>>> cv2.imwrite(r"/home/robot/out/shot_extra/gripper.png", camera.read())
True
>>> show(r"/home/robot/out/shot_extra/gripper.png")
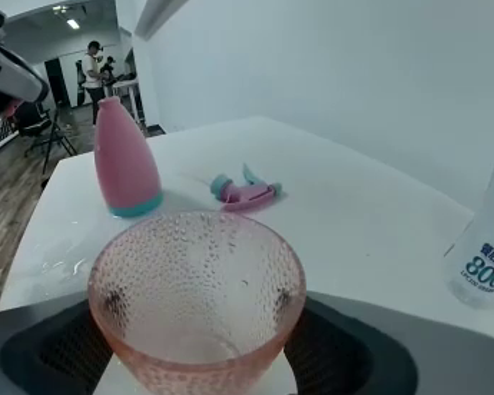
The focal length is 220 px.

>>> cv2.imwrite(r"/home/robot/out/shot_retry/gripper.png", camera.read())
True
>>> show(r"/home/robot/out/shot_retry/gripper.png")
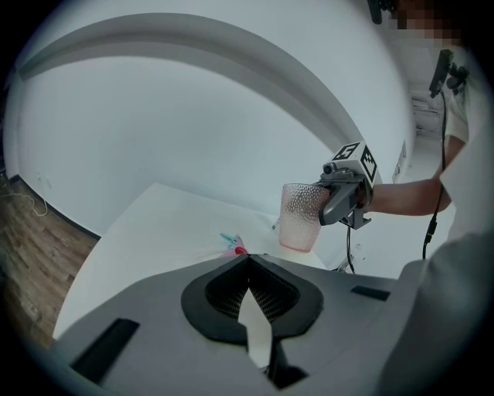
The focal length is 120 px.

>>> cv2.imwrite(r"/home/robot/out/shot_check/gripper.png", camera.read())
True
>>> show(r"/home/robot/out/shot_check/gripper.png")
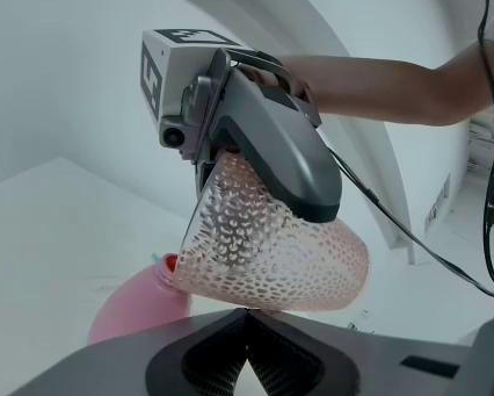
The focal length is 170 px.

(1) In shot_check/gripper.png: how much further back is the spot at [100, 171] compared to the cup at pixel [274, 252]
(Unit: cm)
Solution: 36.9
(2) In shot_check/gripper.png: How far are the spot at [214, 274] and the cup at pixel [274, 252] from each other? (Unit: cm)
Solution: 2.7
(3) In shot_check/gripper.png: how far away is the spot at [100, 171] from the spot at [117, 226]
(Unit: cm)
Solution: 26.9
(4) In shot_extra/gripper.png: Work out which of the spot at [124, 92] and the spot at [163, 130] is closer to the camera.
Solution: spot at [163, 130]
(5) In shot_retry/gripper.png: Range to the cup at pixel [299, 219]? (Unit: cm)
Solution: 15.0
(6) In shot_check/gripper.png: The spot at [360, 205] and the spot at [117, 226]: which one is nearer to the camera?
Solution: spot at [117, 226]
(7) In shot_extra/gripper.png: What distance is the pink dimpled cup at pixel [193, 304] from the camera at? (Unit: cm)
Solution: 10.7
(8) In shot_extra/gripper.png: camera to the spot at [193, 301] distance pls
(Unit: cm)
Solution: 10.7
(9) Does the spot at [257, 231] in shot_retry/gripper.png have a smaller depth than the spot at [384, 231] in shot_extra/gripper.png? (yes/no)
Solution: No
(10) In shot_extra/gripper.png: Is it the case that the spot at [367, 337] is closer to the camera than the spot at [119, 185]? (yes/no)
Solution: Yes
